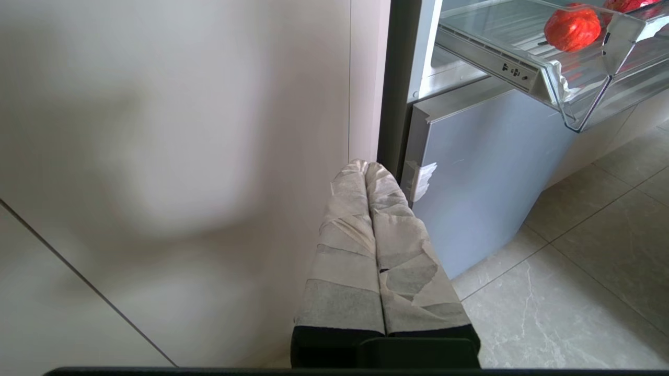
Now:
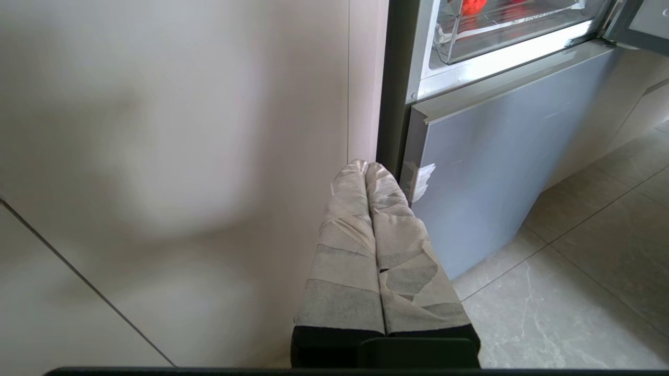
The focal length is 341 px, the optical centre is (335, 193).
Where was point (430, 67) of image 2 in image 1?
[432, 65]
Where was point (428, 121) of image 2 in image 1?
[430, 120]
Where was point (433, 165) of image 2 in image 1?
[434, 164]
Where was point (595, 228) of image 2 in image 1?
[596, 228]
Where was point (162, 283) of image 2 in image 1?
[162, 282]
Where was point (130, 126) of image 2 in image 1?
[129, 125]
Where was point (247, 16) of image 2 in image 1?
[248, 15]
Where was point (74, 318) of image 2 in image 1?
[74, 318]
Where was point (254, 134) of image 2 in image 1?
[255, 133]
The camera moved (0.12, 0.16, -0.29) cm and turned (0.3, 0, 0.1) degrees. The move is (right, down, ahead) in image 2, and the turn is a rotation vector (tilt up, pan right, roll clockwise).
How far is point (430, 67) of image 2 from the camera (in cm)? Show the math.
In image 1: (432, 65)
Lens distortion: small
Without the rotation = (432, 65) rotated by (-0.3, 0, -0.1) degrees = (432, 67)
Parallax in x = 432 - 430 = 2 px, too small to triangulate
Depth by eye: about 56.1 cm
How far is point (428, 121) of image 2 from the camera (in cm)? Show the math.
In image 1: (430, 120)
Lens distortion: small
Without the rotation = (430, 120) rotated by (-0.3, 0, -0.1) degrees = (430, 122)
Parallax in x = 430 - 428 = 2 px, too small to triangulate
Depth by eye: about 54.5 cm
